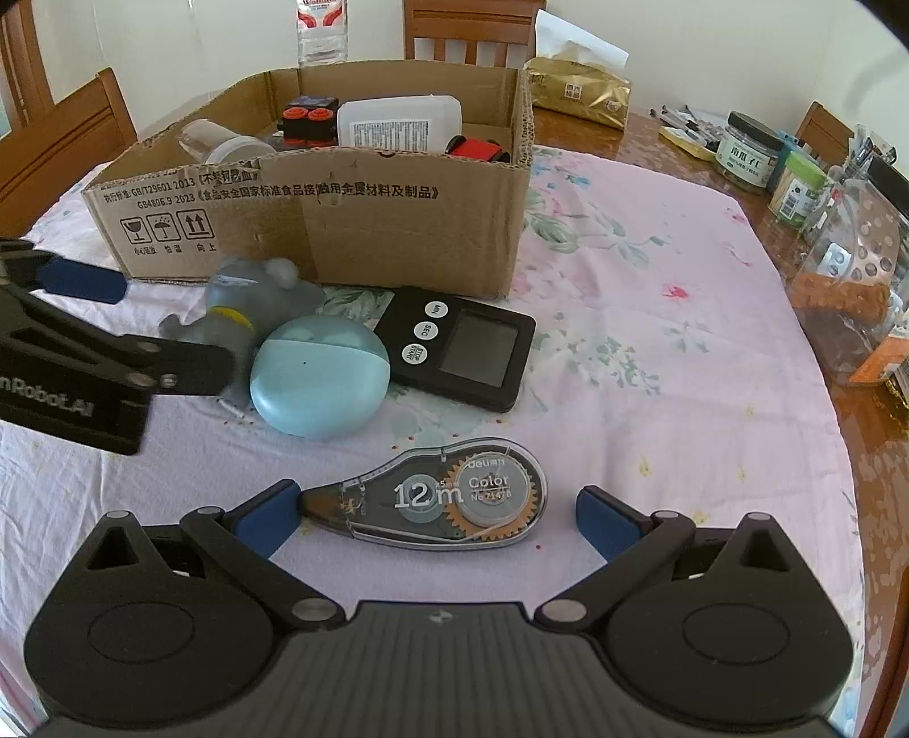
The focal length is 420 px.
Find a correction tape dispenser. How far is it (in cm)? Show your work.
Position in the image: (449, 495)
Edges: (311, 518), (546, 484)
Size in the image = √((546 - 311)² + (518 - 484)²) = 237 px
True size ≈ 8.3 cm
Depth = focal length × true size / size in the image = 420 × 8.3 / 237 = 14.7 cm
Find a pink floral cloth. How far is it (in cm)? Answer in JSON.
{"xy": [653, 318], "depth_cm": 20.8}
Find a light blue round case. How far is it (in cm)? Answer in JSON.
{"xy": [317, 383], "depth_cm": 15.1}
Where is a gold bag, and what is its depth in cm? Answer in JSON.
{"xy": [580, 92], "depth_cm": 37.6}
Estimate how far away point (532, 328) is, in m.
0.19
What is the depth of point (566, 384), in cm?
18.1
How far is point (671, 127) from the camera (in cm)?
40.6
